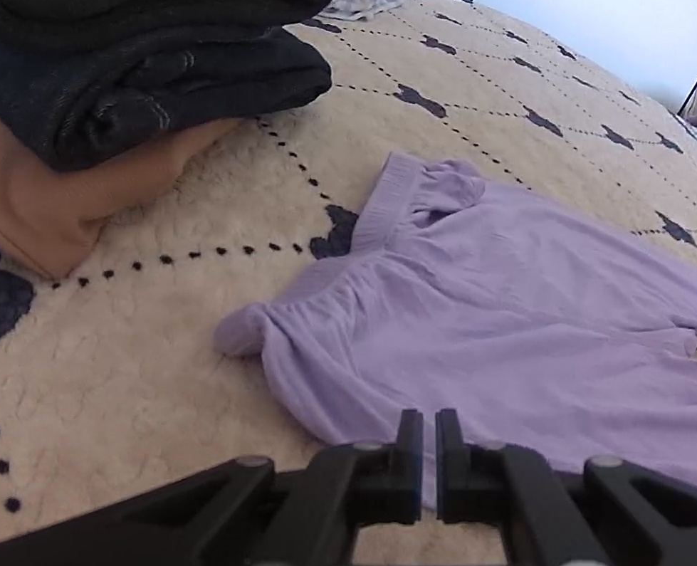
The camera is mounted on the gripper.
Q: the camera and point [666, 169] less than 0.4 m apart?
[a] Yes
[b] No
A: [b] No
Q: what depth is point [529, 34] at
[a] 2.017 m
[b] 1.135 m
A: [b] 1.135 m
